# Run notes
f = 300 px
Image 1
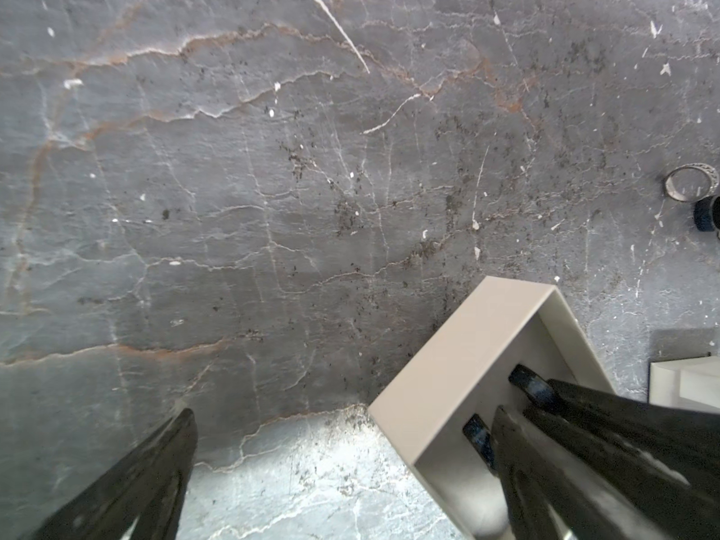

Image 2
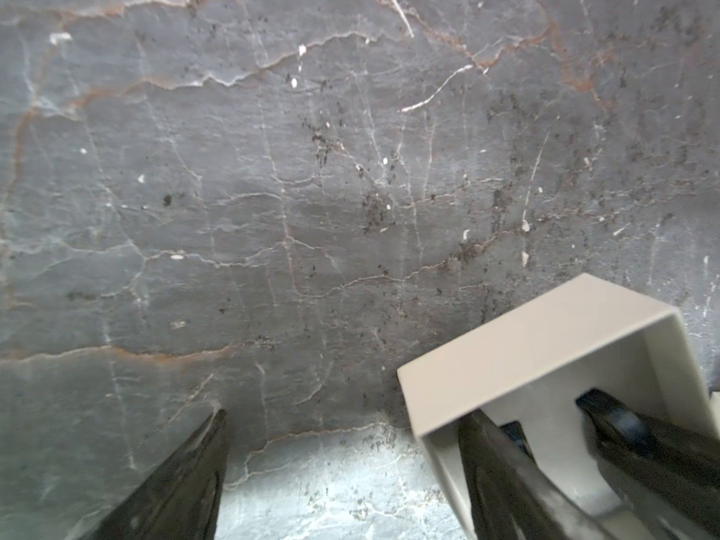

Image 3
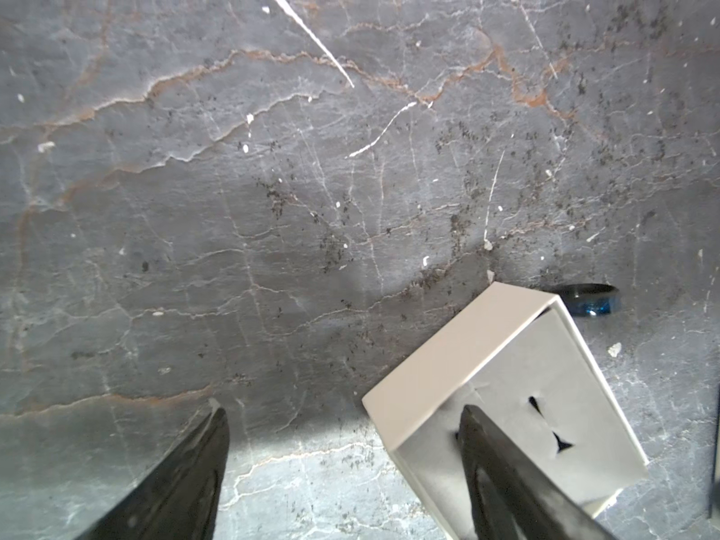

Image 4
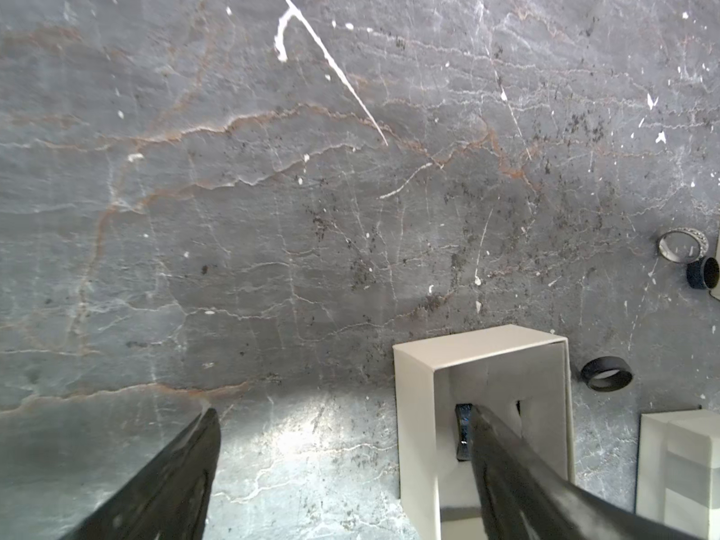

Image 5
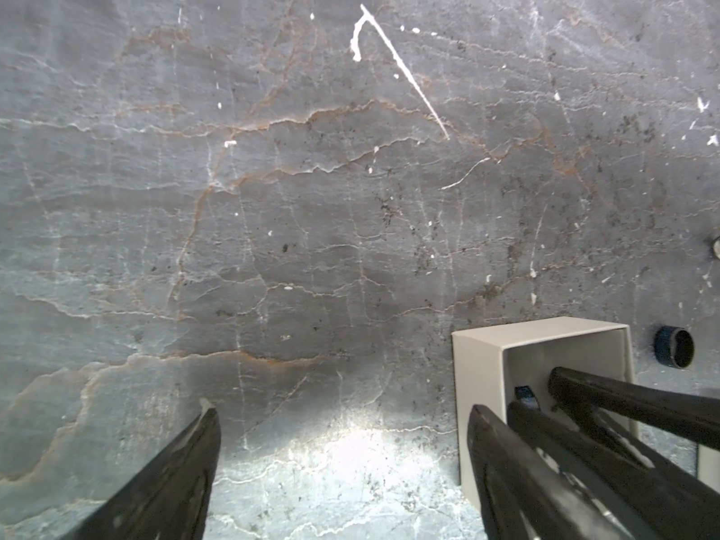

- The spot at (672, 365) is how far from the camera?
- 19 cm
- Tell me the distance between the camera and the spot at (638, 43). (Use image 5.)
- 20 cm
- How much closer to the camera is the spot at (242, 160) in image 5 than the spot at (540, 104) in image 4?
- 6 cm
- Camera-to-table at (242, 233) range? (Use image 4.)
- 12 cm
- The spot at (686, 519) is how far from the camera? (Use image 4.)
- 19 cm
